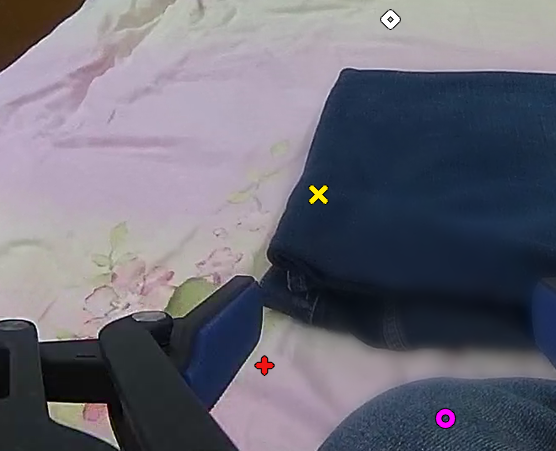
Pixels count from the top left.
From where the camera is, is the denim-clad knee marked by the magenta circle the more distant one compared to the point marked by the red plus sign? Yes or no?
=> No.
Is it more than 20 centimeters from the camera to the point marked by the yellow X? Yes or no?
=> Yes.
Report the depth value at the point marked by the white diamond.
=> Approximately 69.0 centimeters.
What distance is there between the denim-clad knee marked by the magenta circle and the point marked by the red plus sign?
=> Approximately 19.8 centimeters.
